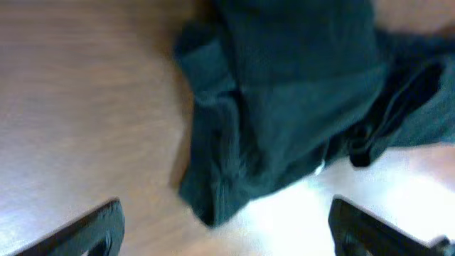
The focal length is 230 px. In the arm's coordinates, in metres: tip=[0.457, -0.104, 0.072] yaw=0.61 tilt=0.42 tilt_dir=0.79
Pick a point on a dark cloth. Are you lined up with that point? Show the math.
Dark cloth: pixel (321, 89)
Going straight down, the gripper lands at: (182, 137)
Error right in the image ≈ 0.076 m
Error up in the image ≈ 0.037 m
Image right, in the arm's axes = (cos(yaw), sin(yaw)) = (cos(0.61), sin(0.61)) = (0.820, 0.573)
Image up, in the arm's axes = (-sin(yaw), cos(yaw)) = (-0.573, 0.820)
Move = error right · image right + error up · image up = 0.076 · (0.820, 0.573) + 0.037 · (-0.573, 0.820) = (0.041, 0.074) m
Target = tip + move = (0.457, -0.104) + (0.041, 0.074) = (0.498, -0.030) m
Distance to move = √(0.041² + 0.074²) = 0.085 m
Lined up (within 0.02 m)? 0.085 ≥ 0.02, so no
